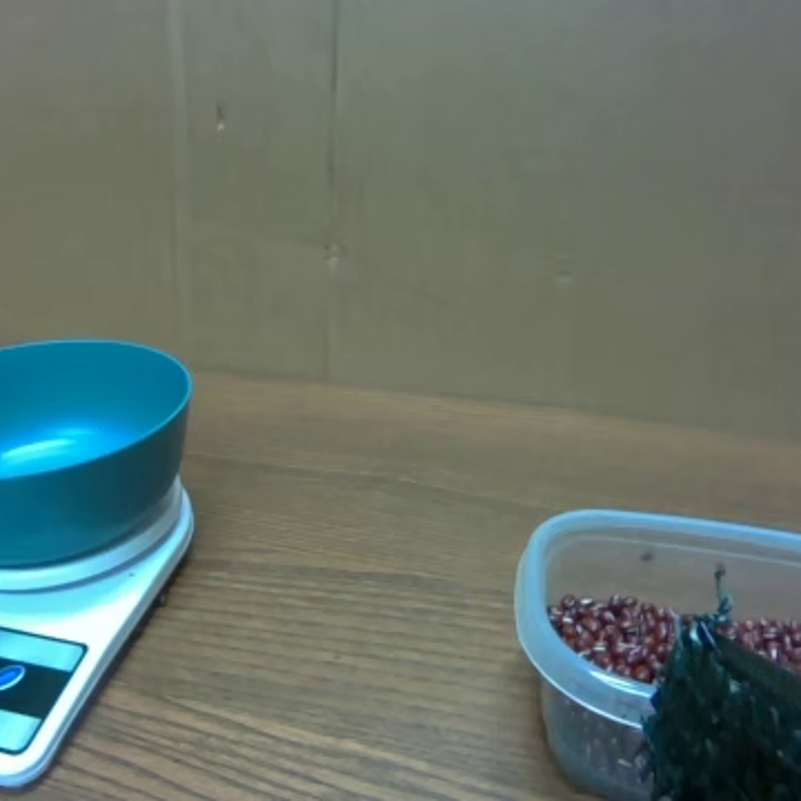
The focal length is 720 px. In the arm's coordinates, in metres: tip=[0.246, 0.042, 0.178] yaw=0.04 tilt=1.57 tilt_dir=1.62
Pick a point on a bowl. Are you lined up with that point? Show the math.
Bowl: pixel (23, 443)
Spot straight below the gripper: below the image
Offset right in the image ≈ -0.184 m
Offset up in the image ≈ 0.322 m
Image right, in the arm's axes = (cos(yaw), sin(yaw)) = (cos(0.04), sin(0.04)) = (0.999, 0.040)
Image up, in the arm's axes = (-sin(yaw), cos(yaw)) = (-0.040, 0.999)
Move = offset right * image right + offset up * image up = -0.184 * (0.999, 0.040) + 0.322 * (-0.040, 0.999) = (-0.197, 0.314) m
New position = tip + move = (0.246, 0.042) + (-0.197, 0.314) = (0.049, 0.356) m
Distance to move = sqrt((-0.197)^2 + 0.314^2) = 0.371 m
Lined up (within 0.02 m)? 0.371 >= 0.02, so no
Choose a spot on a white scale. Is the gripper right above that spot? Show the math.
White scale: pixel (47, 619)
Spot straight below the gripper: below the image
Offset right in the image ≈ -0.128 m
Offset up in the image ≈ 0.194 m
Image right, in the arm's axes = (cos(yaw), sin(yaw)) = (cos(0.04), sin(0.04)) = (0.999, 0.040)
Image up, in the arm's axes = (-sin(yaw), cos(yaw)) = (-0.040, 0.999)
Move = offset right * image right + offset up * image up = -0.128 * (0.999, 0.040) + 0.194 * (-0.040, 0.999) = (-0.136, 0.189) m
New position = tip + move = (0.246, 0.042) + (-0.136, 0.189) = (0.110, 0.231) m
Distance to move = sqrt((-0.136)^2 + 0.189^2) = 0.233 m
Lined up (within 0.02 m)? 0.233 >= 0.02, so no
